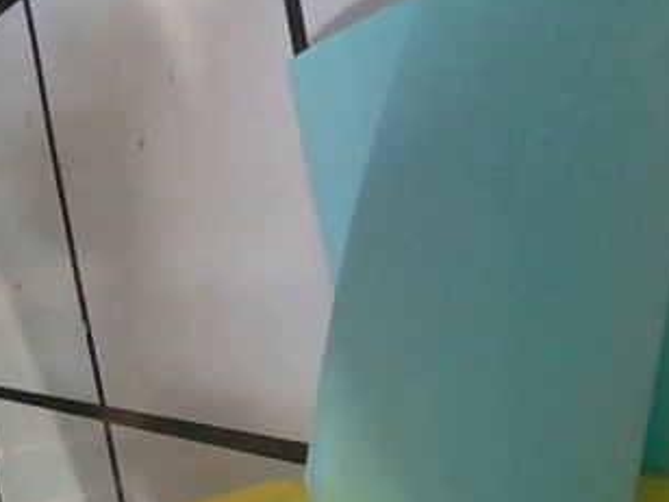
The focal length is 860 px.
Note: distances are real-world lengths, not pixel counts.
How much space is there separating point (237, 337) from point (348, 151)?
5.2 centimetres

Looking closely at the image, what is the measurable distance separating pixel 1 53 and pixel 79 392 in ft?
0.282

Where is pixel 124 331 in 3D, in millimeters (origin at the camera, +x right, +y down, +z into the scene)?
(-44, 17, 192)

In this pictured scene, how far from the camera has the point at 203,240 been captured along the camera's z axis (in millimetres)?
158

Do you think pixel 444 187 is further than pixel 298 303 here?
No

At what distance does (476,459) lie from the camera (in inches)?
3.13

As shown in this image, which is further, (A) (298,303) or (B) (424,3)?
(A) (298,303)

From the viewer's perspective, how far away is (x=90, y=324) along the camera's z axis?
0.209m

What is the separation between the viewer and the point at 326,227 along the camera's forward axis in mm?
126

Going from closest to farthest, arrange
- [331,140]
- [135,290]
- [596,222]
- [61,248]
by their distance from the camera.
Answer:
[596,222]
[331,140]
[135,290]
[61,248]

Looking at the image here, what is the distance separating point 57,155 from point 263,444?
3.56 inches

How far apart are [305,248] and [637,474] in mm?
66

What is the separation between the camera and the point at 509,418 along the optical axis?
0.078 metres

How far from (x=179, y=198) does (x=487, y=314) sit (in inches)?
3.79

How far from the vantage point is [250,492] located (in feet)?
0.293

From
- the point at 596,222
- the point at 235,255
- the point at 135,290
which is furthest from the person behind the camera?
the point at 135,290

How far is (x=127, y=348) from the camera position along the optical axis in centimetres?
19.3

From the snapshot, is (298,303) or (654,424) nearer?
(654,424)

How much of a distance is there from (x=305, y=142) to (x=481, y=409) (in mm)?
58

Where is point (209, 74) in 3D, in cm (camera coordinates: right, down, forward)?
(-2.1, -3.0, 14.6)

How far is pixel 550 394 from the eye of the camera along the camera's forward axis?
0.076 meters

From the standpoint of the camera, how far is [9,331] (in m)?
0.252

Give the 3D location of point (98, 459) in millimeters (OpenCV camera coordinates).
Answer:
(-56, 50, 218)
